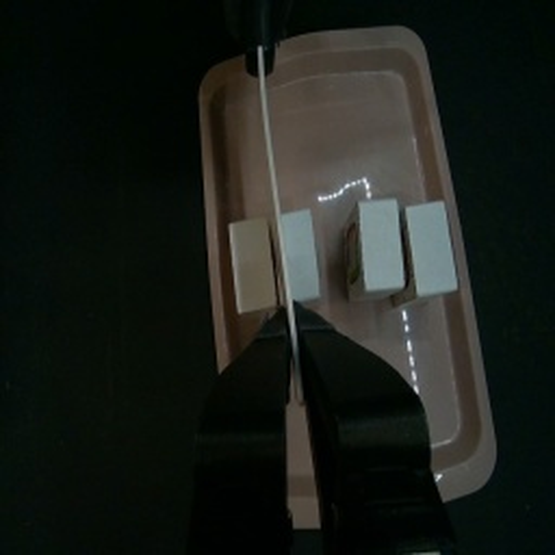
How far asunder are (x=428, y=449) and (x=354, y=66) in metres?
0.209

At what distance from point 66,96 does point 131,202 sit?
8.5 cm

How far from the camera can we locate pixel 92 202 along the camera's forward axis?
0.746ft

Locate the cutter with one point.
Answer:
[269,161]

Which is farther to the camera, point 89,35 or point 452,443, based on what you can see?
point 89,35

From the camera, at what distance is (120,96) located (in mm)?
242

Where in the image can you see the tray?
(432,412)

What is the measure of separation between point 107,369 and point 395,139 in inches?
8.36

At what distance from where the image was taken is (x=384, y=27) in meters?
0.227

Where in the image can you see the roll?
[300, 256]

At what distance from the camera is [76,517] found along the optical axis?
0.192 metres

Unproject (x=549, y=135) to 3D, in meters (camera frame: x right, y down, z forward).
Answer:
(0.178, -0.070, 0.220)

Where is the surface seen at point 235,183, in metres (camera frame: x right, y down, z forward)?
(-0.027, -0.046, 0.221)

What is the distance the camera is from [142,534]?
7.43 inches

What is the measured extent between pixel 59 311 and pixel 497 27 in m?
0.329

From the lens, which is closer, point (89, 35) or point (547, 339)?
point (547, 339)

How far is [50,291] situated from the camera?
217 mm

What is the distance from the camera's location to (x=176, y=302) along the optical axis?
0.212m

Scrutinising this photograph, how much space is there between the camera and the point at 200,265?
21.6 cm
